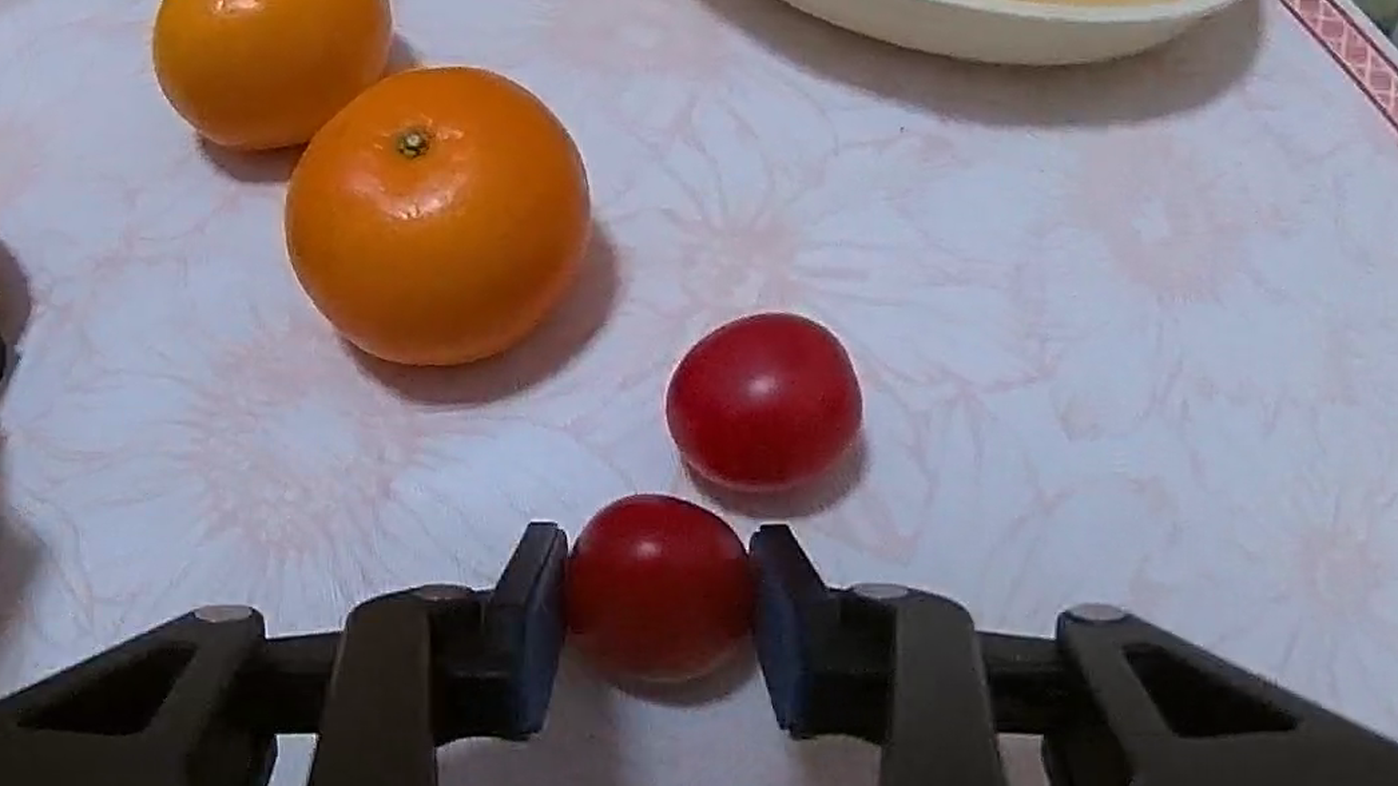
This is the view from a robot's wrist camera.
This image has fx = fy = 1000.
The loose small red tomato at 762,403, as compared with the pale floral-printed cloth at 973,239, is found further to the left in the image.
Vertical direction in the photo, the pale floral-printed cloth at 973,239 to the loose small red tomato at 762,403: down.
